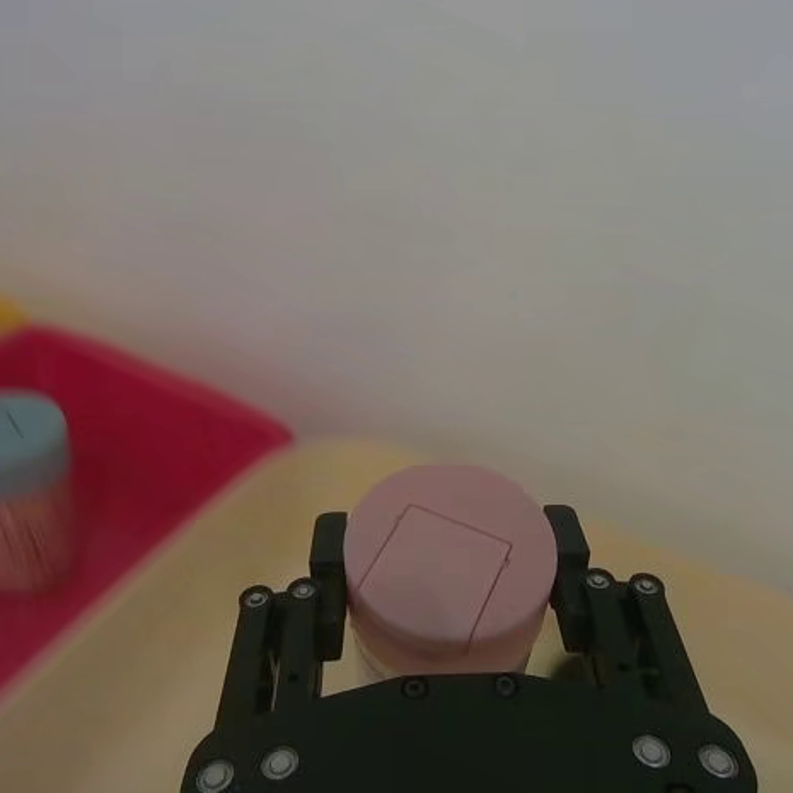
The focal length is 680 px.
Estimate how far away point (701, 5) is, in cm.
25.0
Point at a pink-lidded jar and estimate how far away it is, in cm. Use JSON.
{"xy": [440, 563], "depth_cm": 14.8}
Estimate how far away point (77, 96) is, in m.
0.380
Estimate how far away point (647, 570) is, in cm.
30.2
